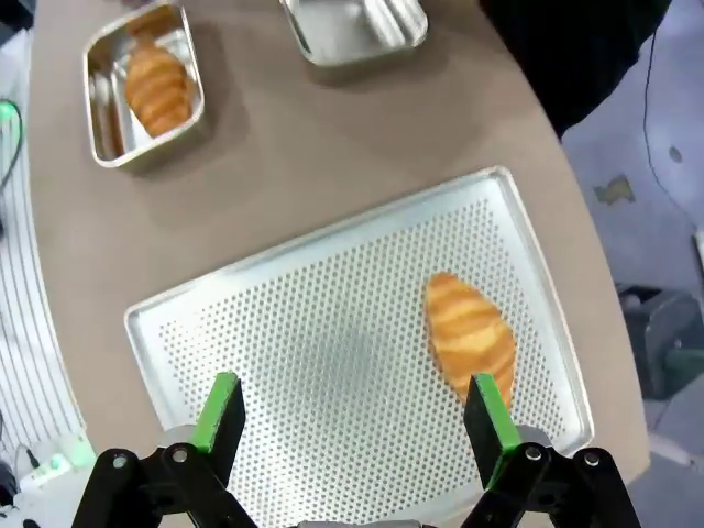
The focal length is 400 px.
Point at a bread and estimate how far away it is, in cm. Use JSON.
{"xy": [473, 341], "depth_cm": 31.2}
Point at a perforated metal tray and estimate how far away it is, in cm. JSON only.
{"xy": [355, 439], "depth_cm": 35.2}
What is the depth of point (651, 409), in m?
1.200
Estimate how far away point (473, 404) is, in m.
0.123
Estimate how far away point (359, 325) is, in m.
0.362
